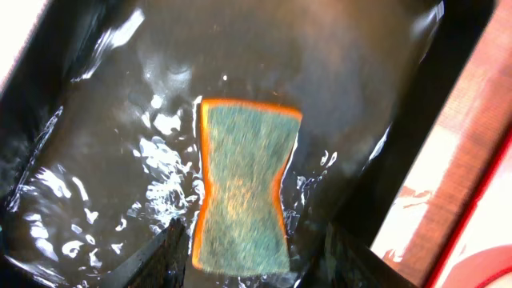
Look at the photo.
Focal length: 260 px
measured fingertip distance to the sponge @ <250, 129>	2.5 inches.
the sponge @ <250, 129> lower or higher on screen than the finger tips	Higher.
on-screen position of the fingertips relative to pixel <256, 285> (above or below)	Above.
